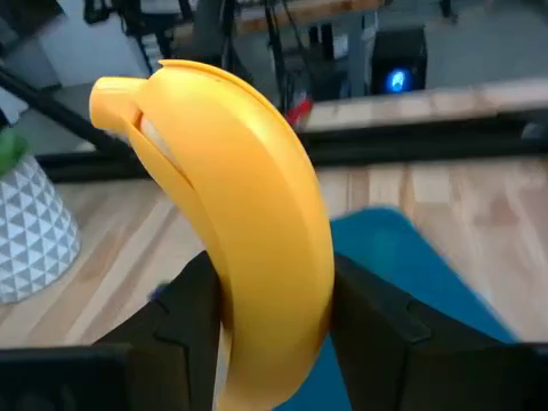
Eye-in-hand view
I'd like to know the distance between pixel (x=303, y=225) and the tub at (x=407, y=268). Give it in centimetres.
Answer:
22 cm or so.
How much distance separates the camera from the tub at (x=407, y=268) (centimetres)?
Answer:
Roughly 29 cm from the viewpoint.
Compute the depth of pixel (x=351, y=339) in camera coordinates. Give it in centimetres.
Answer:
Its depth is about 8 cm.
